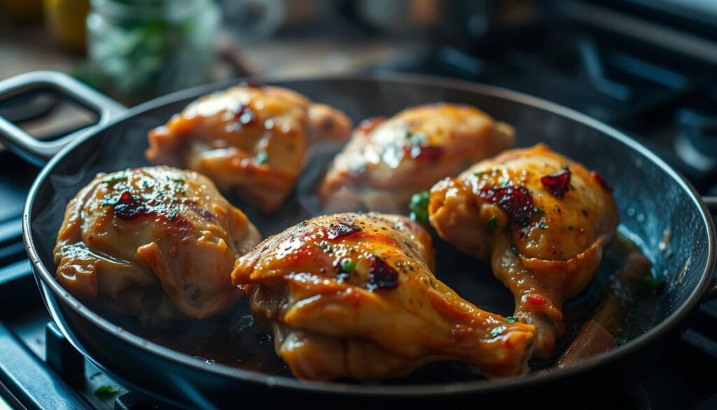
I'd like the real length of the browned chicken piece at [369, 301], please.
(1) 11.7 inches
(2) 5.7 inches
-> (2)
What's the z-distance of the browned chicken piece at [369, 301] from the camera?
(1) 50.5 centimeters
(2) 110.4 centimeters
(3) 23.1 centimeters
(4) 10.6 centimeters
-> (1)
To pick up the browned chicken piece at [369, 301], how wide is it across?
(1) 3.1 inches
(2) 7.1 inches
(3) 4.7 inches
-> (1)
